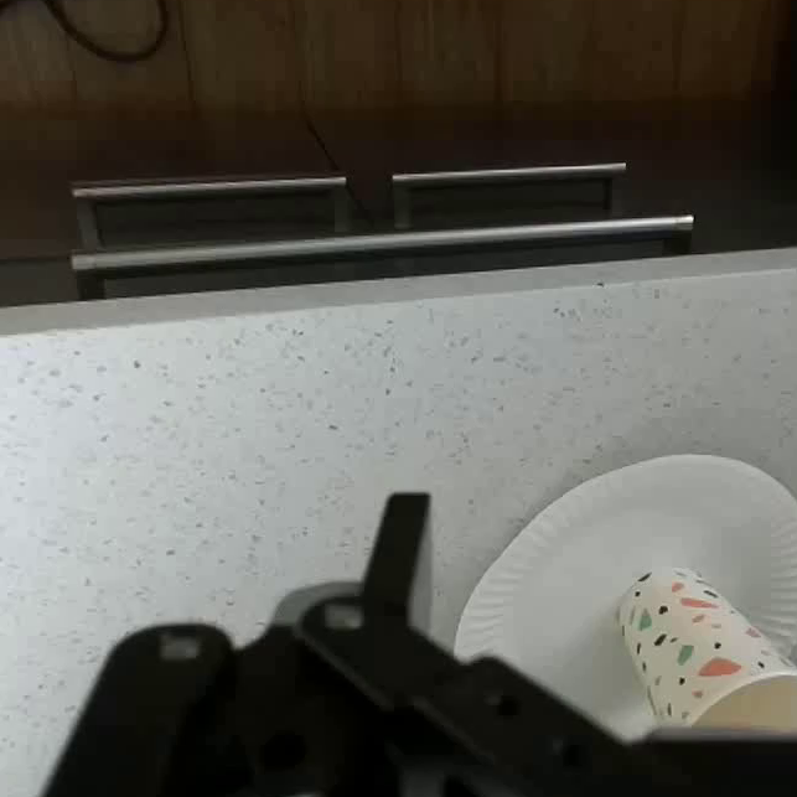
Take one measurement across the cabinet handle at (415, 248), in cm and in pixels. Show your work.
True size ≈ 32.2 cm
Opposite edges: (75, 275), (693, 227)
Apparent size = √((693 - 75)² + (275 - 227)²) = 620 px
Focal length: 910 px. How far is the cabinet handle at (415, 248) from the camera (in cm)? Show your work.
Depth = focal length · true size / apparent size = 910 · 32.2 / 620 = 47.3 cm
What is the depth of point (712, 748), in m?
0.097
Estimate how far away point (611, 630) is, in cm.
53.0
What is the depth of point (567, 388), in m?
0.452
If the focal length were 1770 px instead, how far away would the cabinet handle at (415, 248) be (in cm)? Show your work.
Depth = focal length · true size / apparent size = 1770 · 32.2 / 620 = 91.9 cm
